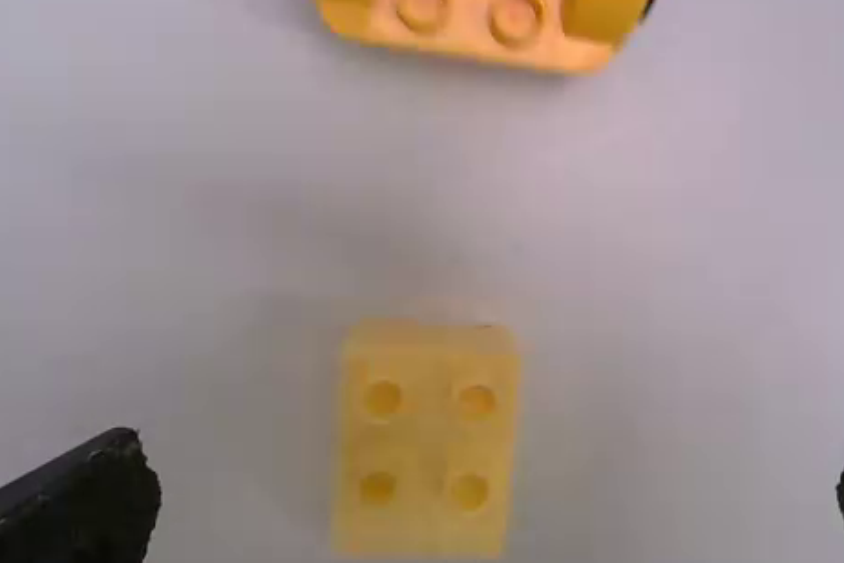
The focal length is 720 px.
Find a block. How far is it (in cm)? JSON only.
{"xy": [430, 392], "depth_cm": 12.7}
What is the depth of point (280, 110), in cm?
13.8
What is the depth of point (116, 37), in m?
0.134
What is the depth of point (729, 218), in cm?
15.0
